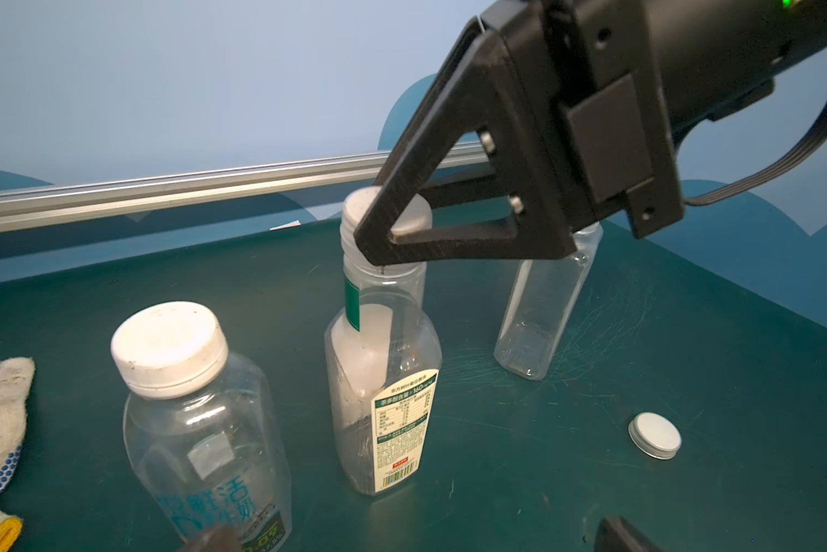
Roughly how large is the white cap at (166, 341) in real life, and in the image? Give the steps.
Actual size: about 3.8 cm
Endpoints: (151, 306), (189, 394)
Size in the image = sqrt((189 - 151)^2 + (394 - 306)^2) = 96 px
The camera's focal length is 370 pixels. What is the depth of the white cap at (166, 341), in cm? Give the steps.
Depth = focal length * actual size / size in the image = 370 * 3.8 / 96 = 14.6 cm
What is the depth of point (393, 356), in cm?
19.4
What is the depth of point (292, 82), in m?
0.488
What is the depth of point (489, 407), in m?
0.336
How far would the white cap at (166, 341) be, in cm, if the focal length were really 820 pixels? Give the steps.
Depth = focal length * actual size / size in the image = 820 * 3.8 / 96 = 32.5 cm
